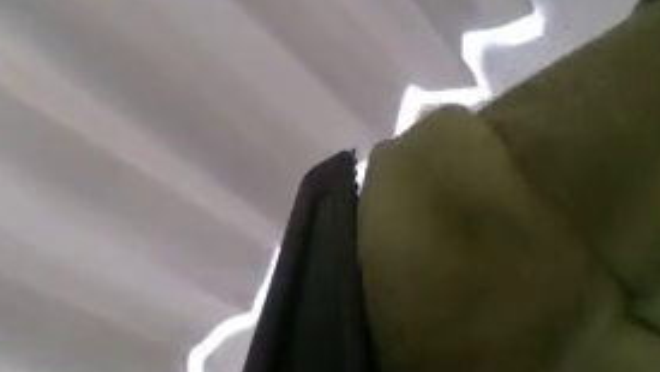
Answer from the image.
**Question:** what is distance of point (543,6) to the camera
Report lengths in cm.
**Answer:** Estimated at 148.1 centimetres.

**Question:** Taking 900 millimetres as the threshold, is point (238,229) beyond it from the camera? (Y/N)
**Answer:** Y

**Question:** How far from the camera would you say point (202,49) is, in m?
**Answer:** Around 1.151 metres.

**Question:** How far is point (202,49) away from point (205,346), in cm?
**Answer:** 60.2 centimetres

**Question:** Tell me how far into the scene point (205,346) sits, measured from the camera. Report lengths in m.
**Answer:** Depth: 1.472 metres.

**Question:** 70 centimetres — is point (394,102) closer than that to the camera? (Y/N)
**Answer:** N

